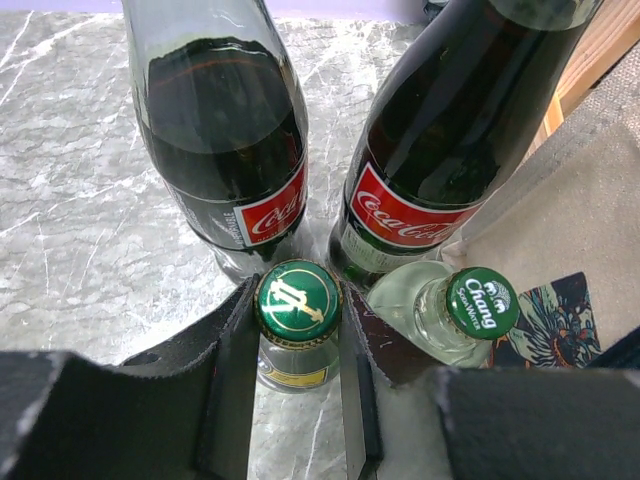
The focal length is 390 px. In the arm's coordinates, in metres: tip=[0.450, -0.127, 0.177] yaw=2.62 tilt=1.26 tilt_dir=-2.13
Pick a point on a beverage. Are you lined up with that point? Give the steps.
Beverage: at (458, 109)
Spot straight below the gripper: (303, 289)
Error right in the image: about 0.043 m
Error up in the image: about 0.042 m
Image right, in the arm's axes = (cos(yaw), sin(yaw)) = (cos(2.62), sin(2.62)) = (-0.867, 0.498)
Image up, in the arm's axes = (-sin(yaw), cos(yaw)) = (-0.498, -0.867)
Move = error right * image right + error up * image up = 0.043 * (-0.867, 0.498) + 0.042 * (-0.498, -0.867) = (-0.058, -0.015) m
Target = tip + move = (0.450, -0.127) + (-0.058, -0.015) = (0.392, -0.142) m
Distance to move = sqrt((-0.058)^2 + (-0.015)^2) = 0.060 m
Lined up (within 0.02 m)? 0.060 >= 0.02, so no
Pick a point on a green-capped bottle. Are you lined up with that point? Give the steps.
Green-capped bottle: at (298, 295)
Spot straight below the gripper: (303, 289)
Error right in the image: about -0.003 m
Error up in the image: about -0.010 m
Image right, in the arm's axes = (cos(yaw), sin(yaw)) = (cos(2.62), sin(2.62)) = (-0.867, 0.498)
Image up, in the arm's axes = (-sin(yaw), cos(yaw)) = (-0.498, -0.867)
Move = error right * image right + error up * image up = -0.003 * (-0.867, 0.498) + (-0.010) * (-0.498, -0.867) = (0.008, 0.007) m
Target = tip + move = (0.450, -0.127) + (0.008, 0.007) = (0.458, -0.120) m
Distance to move = sqrt(0.008^2 + 0.007^2) = 0.011 m
Lined up (within 0.02 m)? 0.011 < 0.02, so yes
